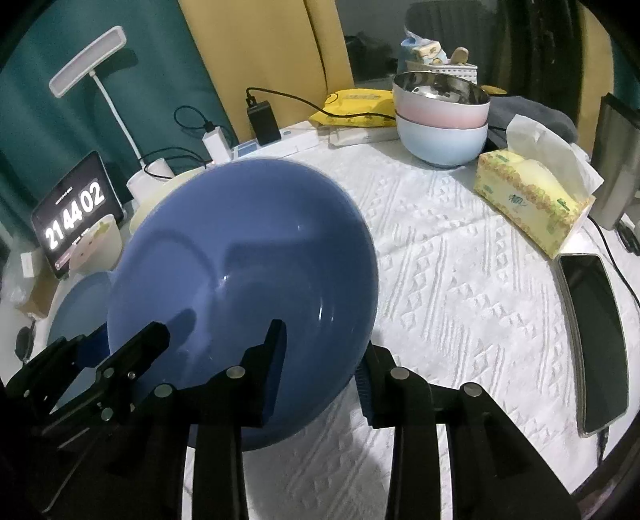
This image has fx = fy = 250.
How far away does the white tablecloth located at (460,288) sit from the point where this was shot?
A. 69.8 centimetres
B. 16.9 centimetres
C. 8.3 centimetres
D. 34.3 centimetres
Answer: B. 16.9 centimetres
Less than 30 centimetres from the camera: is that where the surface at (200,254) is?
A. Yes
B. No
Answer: A. Yes
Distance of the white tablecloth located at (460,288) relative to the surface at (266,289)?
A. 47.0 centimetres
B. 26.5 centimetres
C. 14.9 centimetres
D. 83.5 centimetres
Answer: C. 14.9 centimetres
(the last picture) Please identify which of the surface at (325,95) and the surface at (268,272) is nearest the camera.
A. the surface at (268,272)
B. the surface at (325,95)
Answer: A. the surface at (268,272)
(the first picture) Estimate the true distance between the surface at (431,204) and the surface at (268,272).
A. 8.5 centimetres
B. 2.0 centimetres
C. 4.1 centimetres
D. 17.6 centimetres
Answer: D. 17.6 centimetres
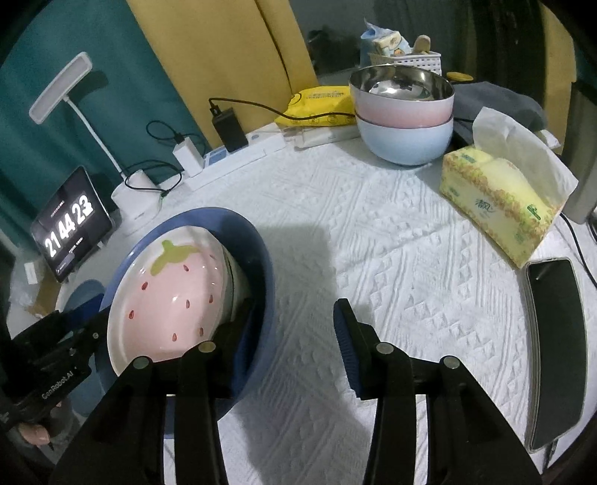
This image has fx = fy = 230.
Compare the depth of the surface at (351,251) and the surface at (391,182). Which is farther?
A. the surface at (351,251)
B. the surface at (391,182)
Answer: B. the surface at (391,182)
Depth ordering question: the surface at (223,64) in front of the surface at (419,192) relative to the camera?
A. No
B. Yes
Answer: A. No
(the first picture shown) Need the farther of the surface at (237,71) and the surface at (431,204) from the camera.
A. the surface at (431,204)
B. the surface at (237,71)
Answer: B. the surface at (237,71)
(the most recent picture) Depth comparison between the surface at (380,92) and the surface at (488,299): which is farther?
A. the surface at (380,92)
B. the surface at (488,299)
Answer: A. the surface at (380,92)
